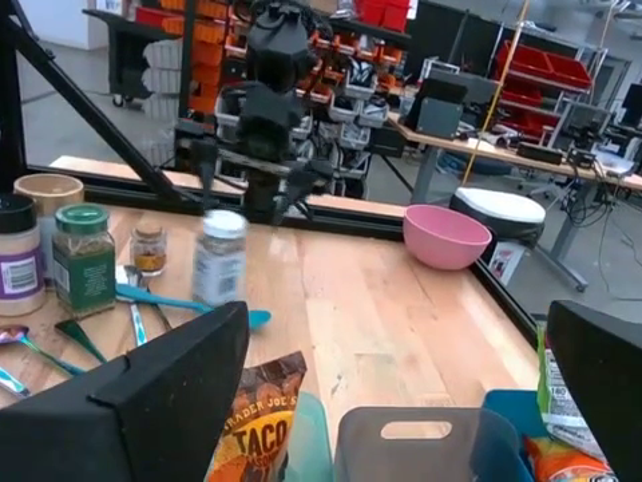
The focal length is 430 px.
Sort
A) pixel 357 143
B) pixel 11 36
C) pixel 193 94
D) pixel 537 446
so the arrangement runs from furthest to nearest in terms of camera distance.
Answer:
pixel 193 94 → pixel 357 143 → pixel 11 36 → pixel 537 446

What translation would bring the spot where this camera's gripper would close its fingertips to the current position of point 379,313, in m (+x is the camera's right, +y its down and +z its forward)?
(0.058, 0.077, 0.457)

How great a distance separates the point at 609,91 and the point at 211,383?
6.136 meters

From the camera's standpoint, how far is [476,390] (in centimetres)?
46.4

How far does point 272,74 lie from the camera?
1.580 ft

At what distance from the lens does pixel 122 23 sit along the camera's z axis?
352.0 cm

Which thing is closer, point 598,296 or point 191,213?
point 191,213

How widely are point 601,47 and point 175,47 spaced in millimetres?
4655

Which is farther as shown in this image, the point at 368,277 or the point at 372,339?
the point at 368,277

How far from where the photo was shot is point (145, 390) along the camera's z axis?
6.7 centimetres

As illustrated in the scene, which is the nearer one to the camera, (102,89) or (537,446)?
(537,446)

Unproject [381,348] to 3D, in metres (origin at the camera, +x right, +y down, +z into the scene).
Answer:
(0.071, 0.125, 0.500)

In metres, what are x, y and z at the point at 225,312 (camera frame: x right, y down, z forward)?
(-0.021, 0.016, 0.098)

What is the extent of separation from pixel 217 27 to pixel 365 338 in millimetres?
2241

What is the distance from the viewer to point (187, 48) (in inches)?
93.23

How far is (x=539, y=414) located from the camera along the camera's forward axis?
0.376 m

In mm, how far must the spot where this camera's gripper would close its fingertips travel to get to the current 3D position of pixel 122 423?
66

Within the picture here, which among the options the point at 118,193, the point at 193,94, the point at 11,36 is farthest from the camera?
the point at 193,94

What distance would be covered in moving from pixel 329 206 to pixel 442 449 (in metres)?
0.544

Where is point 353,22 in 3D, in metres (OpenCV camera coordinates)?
(0.160, -1.050, 2.074)

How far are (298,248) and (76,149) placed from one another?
9.171ft

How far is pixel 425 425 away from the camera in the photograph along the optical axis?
1.334 feet

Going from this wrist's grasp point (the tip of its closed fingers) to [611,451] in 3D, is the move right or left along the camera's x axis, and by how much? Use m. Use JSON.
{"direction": "right", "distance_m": 0.038}

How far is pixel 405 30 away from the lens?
220.3cm

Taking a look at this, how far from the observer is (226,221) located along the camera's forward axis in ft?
1.570

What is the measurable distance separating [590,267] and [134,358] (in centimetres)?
359.8

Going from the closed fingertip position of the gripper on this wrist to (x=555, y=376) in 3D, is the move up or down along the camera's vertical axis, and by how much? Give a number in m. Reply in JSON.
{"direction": "down", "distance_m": 0.099}
